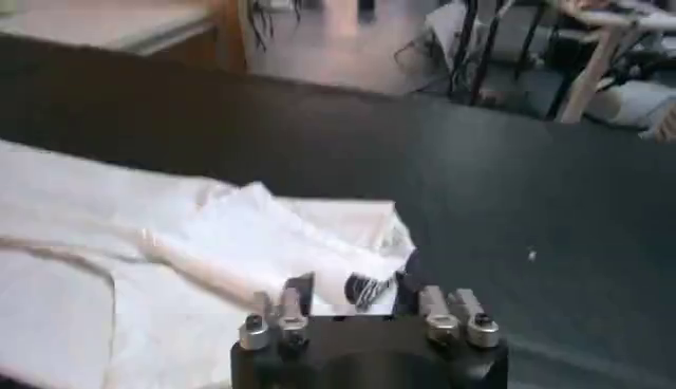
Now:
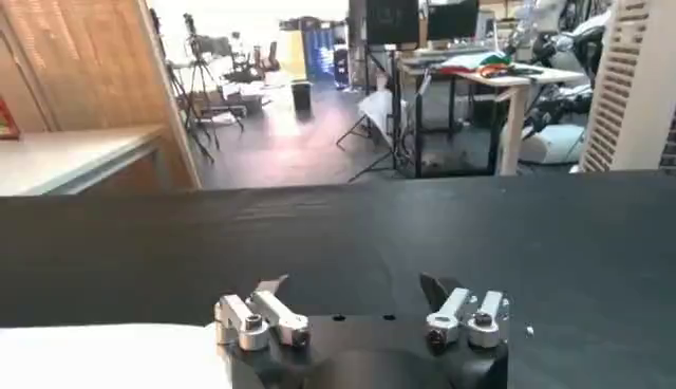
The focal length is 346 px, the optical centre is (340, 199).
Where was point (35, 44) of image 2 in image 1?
out of view
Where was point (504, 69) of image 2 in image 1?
[605, 2]
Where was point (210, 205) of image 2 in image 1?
[269, 92]
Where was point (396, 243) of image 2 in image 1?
[436, 163]
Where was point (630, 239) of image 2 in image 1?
[661, 208]
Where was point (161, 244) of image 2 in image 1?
[224, 119]
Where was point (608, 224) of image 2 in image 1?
[646, 191]
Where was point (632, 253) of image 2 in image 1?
[656, 220]
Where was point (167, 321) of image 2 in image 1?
[228, 183]
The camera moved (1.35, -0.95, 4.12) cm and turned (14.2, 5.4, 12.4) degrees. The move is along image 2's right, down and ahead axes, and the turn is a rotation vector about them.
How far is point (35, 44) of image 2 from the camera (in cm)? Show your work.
Match in image 1: out of view, so can't triangulate
Depth by eye ≈ 125.3 cm
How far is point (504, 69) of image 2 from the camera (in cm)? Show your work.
Match in image 1: (605, 2)
Lens distortion: small
Without the rotation = (605, 2) rotated by (-14.2, -5.4, -12.4) degrees = (500, 71)
Parallax in x = 500 − 504 = -4 px, too small to triangulate
Depth by eye ≈ 156.3 cm
